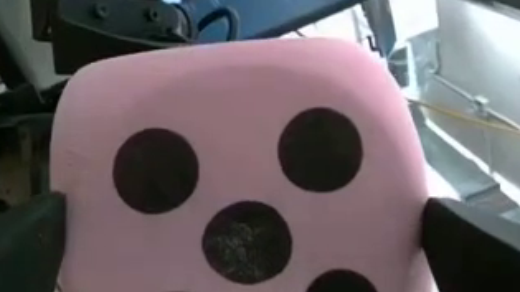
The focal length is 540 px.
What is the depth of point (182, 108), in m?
0.107
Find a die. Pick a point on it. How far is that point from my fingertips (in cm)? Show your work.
Where the fingertips would meet: at (249, 215), depth ~ 10.9 cm
Die: at (238, 160), depth ~ 10.7 cm
Ahead = object depth - fingertip depth = 10.7 - 10.9 = -0.2 cm
Right of the fingertips ~ -0.2 cm
Down from the fingertips ~ -1.1 cm
Straight-line distance = sqrt(ahead**2 + right**2 + down**2) = sqrt((-0.2)**2 + (-0.2)**2 + (-1.1)**2) = 1.1 cm
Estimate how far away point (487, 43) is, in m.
3.612
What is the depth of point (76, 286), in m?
0.107
